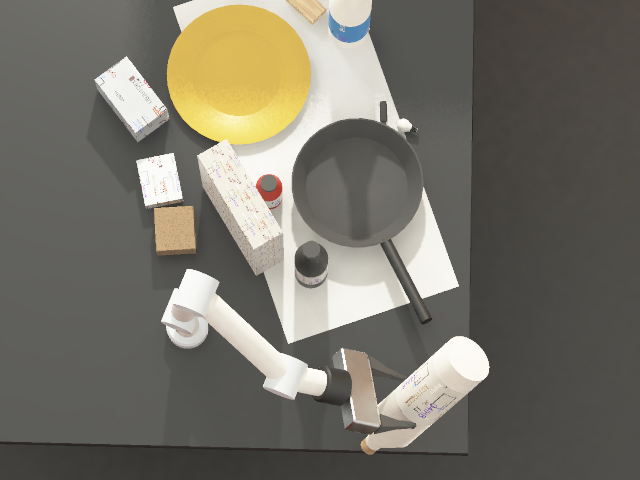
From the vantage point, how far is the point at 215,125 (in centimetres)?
471.9

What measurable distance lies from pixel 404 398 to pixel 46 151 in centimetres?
83.1

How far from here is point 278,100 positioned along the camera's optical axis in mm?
4733

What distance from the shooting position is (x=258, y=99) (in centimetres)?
473.6

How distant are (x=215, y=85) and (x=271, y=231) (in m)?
0.429

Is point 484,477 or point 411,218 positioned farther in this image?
point 484,477

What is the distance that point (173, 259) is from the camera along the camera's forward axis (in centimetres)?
468.5

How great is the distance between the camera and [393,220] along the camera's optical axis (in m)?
4.697

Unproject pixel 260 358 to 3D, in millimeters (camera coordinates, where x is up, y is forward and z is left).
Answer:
(-197, 4274, 99)

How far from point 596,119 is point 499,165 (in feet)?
0.762

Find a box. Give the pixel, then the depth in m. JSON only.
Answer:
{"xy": [159, 180], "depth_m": 4.683}

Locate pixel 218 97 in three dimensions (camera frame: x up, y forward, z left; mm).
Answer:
(262, 4737, 187)

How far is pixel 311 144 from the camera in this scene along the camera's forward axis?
15.388 feet

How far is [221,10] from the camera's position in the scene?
4756 mm

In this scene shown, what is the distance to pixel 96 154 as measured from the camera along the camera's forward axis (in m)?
4.720

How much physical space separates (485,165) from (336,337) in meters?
0.957
